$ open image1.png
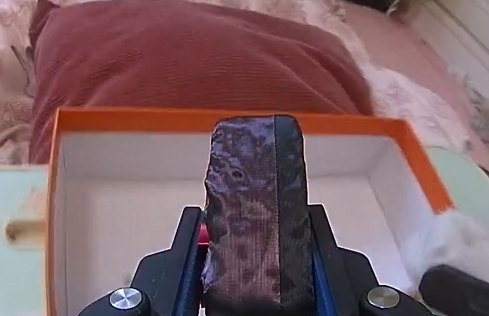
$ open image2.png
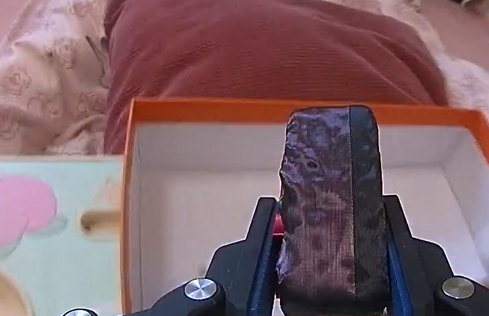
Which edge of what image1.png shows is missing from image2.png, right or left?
right
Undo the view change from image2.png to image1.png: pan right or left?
left
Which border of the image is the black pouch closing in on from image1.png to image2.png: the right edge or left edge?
right edge
